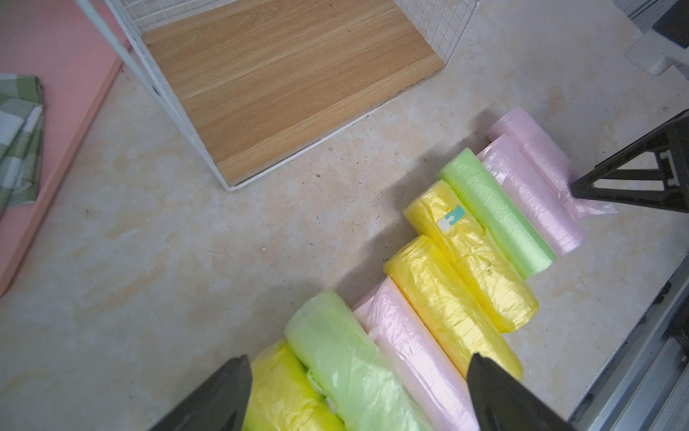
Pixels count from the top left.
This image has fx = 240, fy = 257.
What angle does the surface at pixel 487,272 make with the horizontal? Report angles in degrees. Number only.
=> 9
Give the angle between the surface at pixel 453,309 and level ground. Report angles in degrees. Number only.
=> 8
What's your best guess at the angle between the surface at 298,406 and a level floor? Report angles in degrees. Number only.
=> 11
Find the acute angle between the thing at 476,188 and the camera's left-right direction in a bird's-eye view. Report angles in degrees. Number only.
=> 51
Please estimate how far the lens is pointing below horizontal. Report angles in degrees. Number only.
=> 72
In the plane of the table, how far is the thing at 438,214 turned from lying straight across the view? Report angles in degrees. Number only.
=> 52
